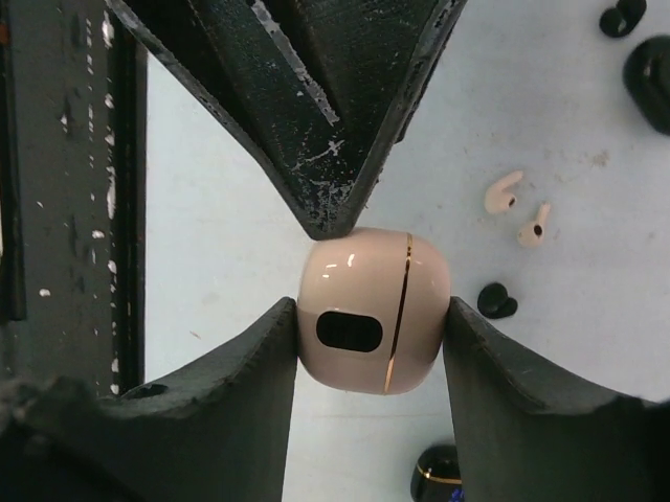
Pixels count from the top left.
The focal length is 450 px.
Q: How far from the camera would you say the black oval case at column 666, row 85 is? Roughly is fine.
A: 25 centimetres.
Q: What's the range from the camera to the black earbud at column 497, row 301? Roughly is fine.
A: 27 centimetres.
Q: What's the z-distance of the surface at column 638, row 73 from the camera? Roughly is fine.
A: 25 centimetres.
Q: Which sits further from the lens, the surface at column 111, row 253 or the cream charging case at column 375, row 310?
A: The surface at column 111, row 253.
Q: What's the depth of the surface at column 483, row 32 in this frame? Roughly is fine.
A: 25 centimetres.
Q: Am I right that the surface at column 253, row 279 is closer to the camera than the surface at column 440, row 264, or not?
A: No.
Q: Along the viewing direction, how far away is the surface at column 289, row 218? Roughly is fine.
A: 25 centimetres.
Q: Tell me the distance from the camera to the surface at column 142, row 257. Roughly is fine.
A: 24 centimetres.
